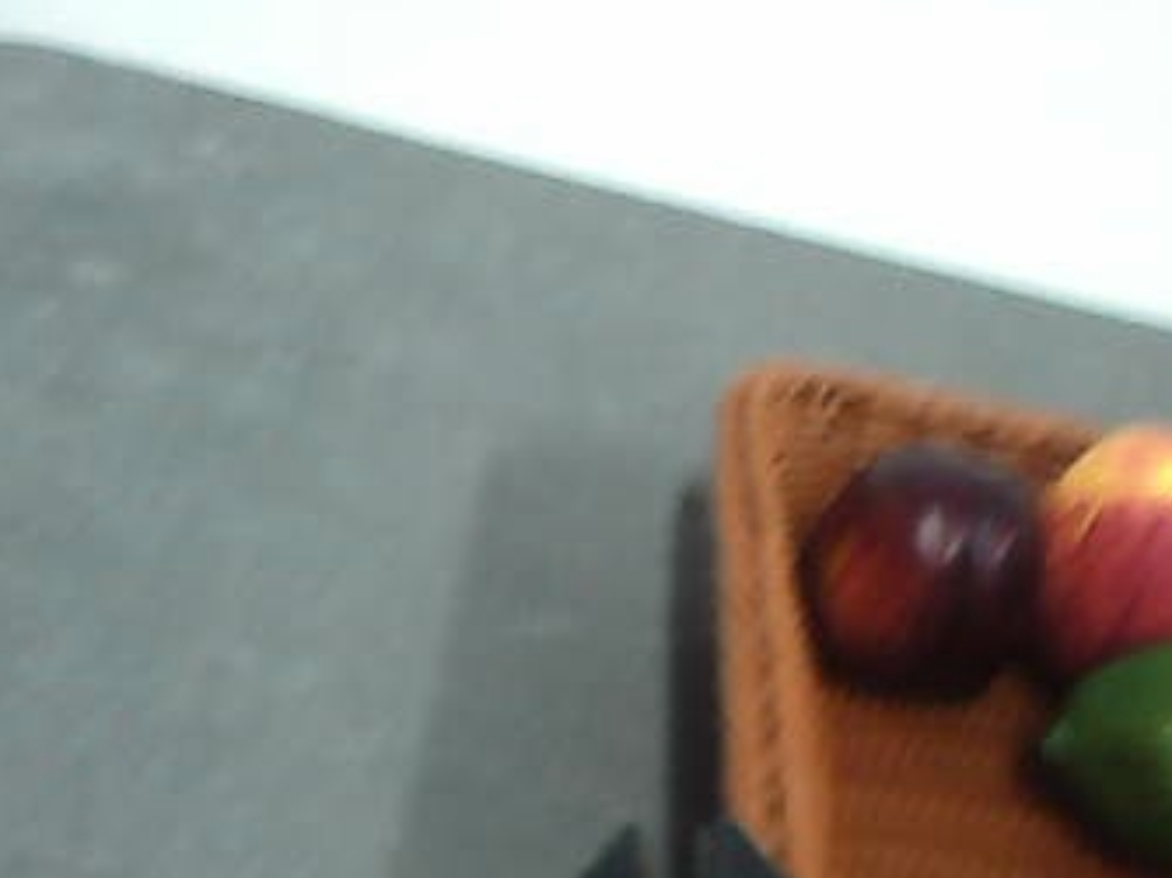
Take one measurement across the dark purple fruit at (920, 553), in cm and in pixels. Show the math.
Real span ≈ 6.6 cm
Edges: (920, 445), (920, 697)
Apparent span = 697 − 445 = 252 px
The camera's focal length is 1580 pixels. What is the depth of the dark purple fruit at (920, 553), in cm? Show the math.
Distance = focal length × real span ÷ apparent span = 1580 × 6.6 ÷ 252 = 41.4 cm
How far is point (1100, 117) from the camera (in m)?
0.724
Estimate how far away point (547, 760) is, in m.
0.380
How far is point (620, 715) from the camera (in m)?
0.402
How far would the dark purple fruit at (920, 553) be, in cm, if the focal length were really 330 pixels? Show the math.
Distance = focal length × real span ÷ apparent span = 330 × 6.6 ÷ 252 = 8.6 cm
